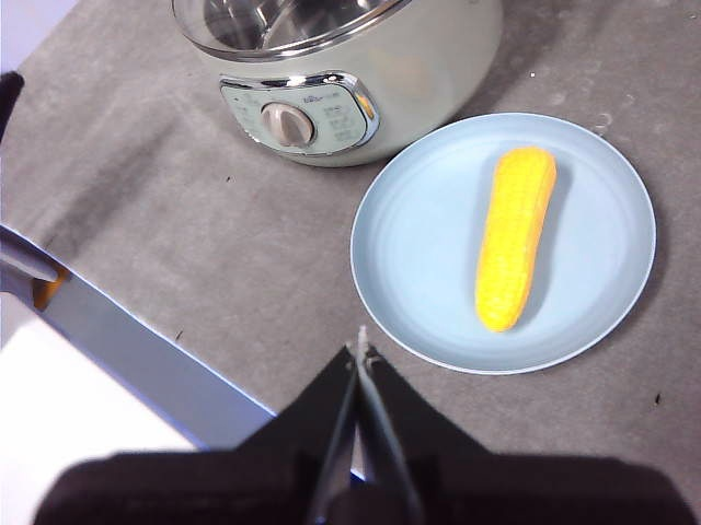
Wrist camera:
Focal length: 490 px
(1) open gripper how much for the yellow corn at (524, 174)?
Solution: 3.4cm.
